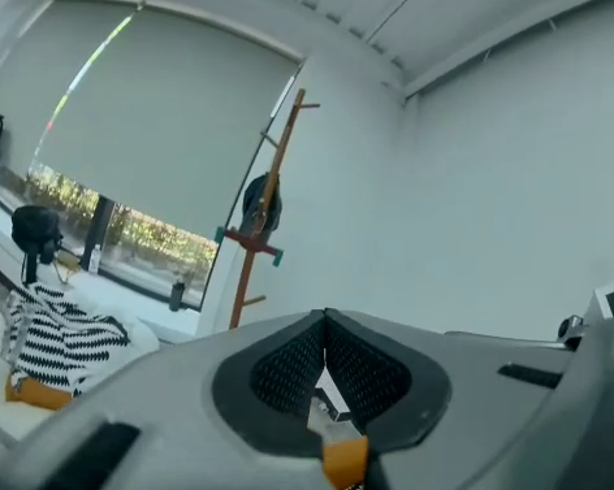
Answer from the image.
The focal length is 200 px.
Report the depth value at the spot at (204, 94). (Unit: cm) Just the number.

96.4

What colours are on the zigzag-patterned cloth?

Black and white

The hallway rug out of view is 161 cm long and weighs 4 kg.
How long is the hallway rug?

The hallway rug is 161 cm long.

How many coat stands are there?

One

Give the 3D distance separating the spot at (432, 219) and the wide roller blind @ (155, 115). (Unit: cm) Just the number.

185.5

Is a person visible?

No

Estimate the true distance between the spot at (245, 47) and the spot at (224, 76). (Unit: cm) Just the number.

32.5

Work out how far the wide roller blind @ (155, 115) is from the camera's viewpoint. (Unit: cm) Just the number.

87.7

